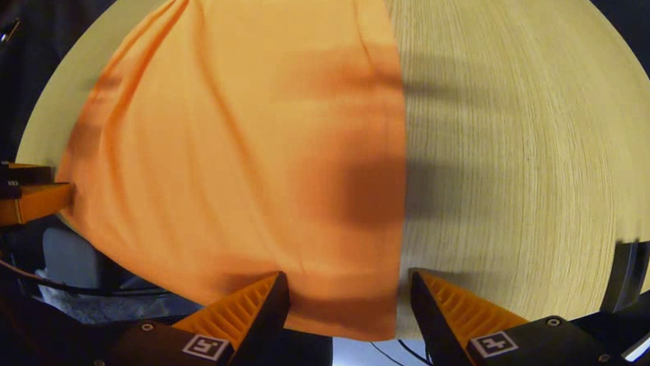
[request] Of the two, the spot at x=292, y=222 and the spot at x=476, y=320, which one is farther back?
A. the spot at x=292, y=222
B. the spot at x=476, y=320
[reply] A. the spot at x=292, y=222
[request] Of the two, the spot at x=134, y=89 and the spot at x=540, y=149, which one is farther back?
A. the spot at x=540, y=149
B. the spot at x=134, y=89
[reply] B. the spot at x=134, y=89
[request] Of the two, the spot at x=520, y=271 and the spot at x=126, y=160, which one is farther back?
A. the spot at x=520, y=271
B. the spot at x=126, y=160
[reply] B. the spot at x=126, y=160
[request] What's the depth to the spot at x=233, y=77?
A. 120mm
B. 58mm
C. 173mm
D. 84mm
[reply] C. 173mm
